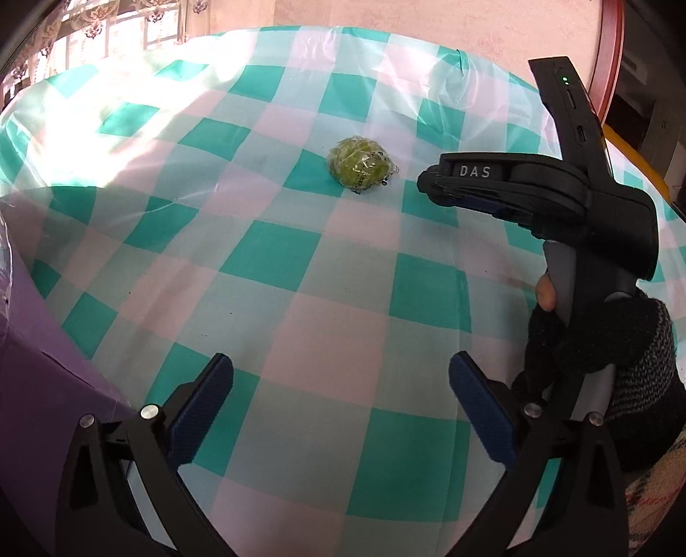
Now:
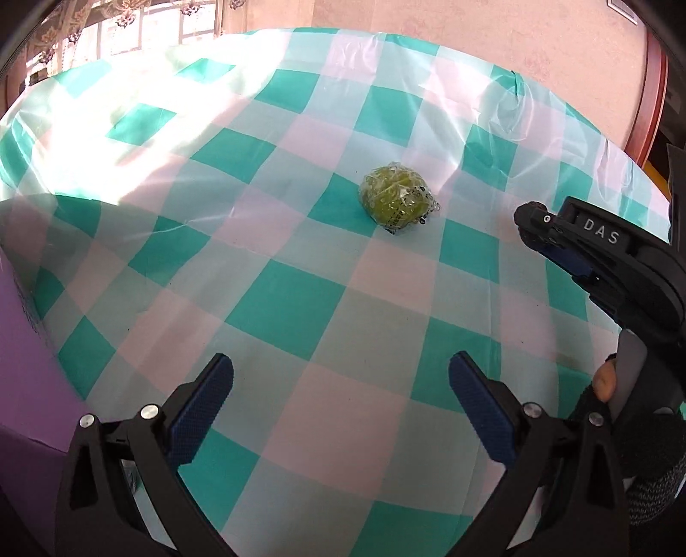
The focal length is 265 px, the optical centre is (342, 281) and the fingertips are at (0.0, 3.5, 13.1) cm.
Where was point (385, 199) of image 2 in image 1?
[349, 164]
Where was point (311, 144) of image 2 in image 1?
[282, 126]
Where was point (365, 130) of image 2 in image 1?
[328, 111]
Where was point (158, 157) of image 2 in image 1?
[148, 145]
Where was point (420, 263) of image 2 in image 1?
[385, 214]
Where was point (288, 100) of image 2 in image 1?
[258, 90]
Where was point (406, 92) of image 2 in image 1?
[362, 76]
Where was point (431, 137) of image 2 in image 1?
[387, 112]
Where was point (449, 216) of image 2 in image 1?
[408, 177]
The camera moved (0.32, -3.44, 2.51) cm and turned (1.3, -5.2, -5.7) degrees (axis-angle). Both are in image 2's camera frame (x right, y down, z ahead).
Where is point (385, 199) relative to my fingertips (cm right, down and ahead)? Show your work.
In image 1: (349, 164)
Lens distortion: too large to triangulate
Depth ≈ 20.1 cm
Right of the camera ≈ 3.4 cm
Down from the camera ≈ -6.5 cm
From the fingertips = (right, down, depth) - fingertips = (3.4, -6.5, 20.1) - (0.0, 3.5, 13.1) = (3.4, -10.0, 7.0) cm
Between the fingers? no
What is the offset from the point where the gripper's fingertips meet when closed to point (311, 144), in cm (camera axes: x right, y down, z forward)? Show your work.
In image 1: (282, 126)
Lens distortion: too large to triangulate
Depth ≈ 22.8 cm
Right of the camera ≈ -2.9 cm
Down from the camera ≈ -13.1 cm
From the fingertips = (right, down, depth) - fingertips = (-2.9, -13.1, 22.8) - (0.0, 3.5, 13.1) = (-2.9, -16.6, 9.7) cm
Between the fingers? no
